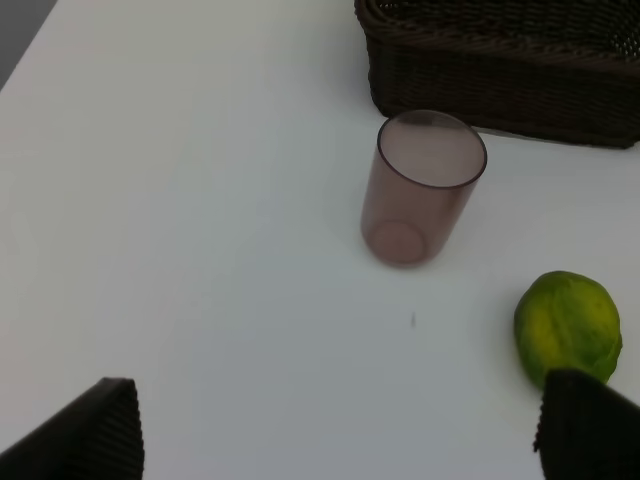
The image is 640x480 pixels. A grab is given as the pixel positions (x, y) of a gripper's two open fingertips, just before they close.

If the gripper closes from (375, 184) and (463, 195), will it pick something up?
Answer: No

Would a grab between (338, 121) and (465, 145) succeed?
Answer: No

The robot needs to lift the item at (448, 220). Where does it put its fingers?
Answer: [[355, 157], [488, 201]]

